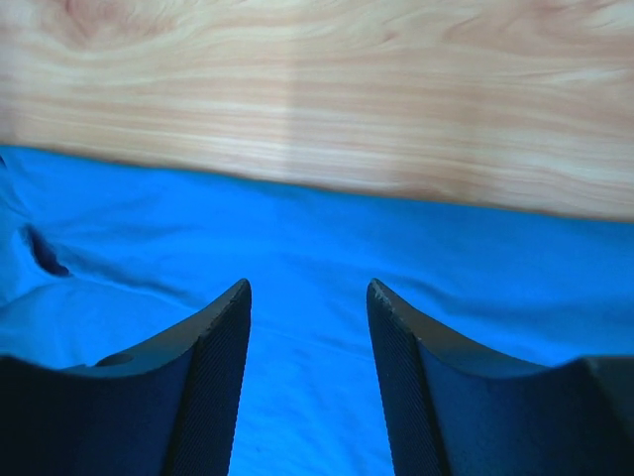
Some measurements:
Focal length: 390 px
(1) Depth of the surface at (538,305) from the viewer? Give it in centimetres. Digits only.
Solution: 20.3
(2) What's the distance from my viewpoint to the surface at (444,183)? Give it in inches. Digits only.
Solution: 8.2
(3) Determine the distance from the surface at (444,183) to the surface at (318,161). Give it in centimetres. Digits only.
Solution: 7.3
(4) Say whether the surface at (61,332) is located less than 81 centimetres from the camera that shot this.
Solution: Yes
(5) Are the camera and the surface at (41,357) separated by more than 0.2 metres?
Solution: Yes
